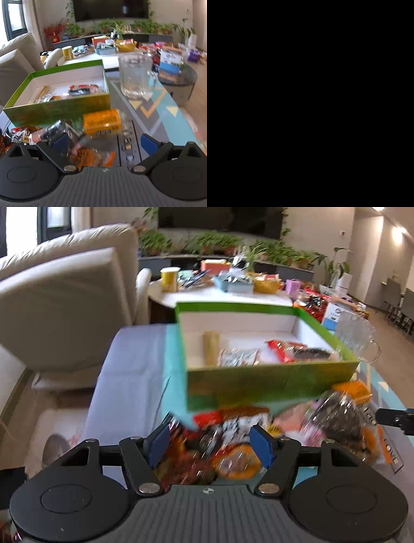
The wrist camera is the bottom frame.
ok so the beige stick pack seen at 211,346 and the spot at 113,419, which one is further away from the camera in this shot The beige stick pack seen at 211,346.
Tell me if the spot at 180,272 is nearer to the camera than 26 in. No.
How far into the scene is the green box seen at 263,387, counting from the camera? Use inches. 9.7 in.
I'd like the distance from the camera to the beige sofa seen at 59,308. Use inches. 16.9 in.
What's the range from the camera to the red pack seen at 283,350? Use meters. 0.327 m.
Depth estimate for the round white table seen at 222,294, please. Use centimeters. 89.6 cm.
